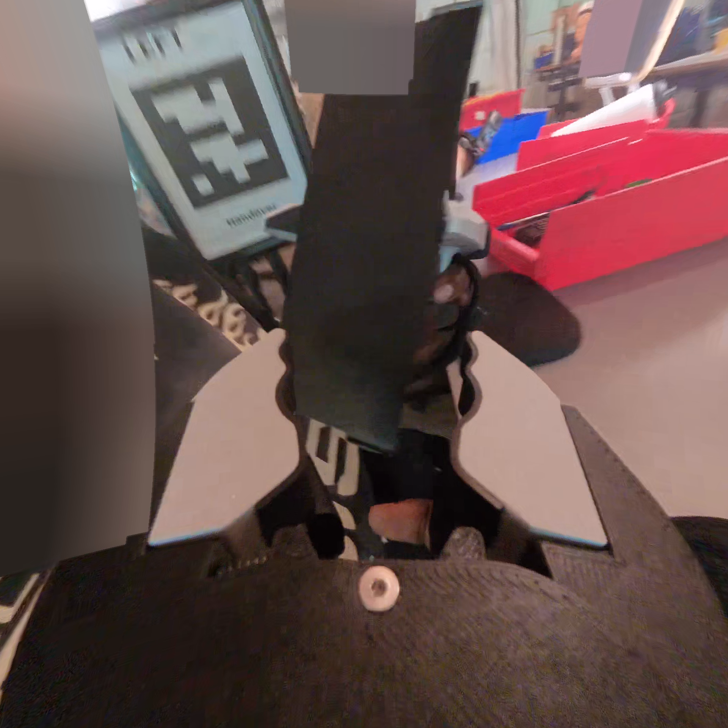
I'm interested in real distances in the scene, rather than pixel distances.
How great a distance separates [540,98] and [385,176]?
567.1cm

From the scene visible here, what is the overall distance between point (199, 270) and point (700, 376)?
43.8 centimetres

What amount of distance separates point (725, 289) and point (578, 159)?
29.8 cm

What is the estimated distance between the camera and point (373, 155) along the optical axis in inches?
5.52

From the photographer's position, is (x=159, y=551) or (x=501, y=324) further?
(x=501, y=324)

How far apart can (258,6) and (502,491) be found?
0.612 m

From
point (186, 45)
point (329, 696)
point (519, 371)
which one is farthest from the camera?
point (186, 45)

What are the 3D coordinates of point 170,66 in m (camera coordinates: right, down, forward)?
(-0.243, -0.379, 0.432)

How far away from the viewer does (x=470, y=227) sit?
14.3 cm

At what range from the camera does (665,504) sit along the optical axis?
200mm

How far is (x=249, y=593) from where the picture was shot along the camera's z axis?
5.1cm

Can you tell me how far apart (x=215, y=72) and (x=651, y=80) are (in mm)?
3302

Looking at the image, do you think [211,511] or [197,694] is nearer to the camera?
[197,694]

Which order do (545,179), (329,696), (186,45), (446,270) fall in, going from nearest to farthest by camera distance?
1. (329,696)
2. (446,270)
3. (186,45)
4. (545,179)

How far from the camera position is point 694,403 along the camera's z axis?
9.56 inches

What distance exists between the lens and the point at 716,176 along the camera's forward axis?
332 millimetres

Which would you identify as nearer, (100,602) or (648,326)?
(100,602)

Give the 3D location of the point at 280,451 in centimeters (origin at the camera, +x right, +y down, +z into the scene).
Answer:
(-1.8, 1.9, 7.8)

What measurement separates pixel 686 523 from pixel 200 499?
9.38 inches

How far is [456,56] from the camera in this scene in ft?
0.412

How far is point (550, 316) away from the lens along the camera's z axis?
343 millimetres

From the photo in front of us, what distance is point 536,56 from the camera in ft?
13.522

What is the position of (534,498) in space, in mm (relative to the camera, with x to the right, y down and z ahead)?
(34, 26, 66)
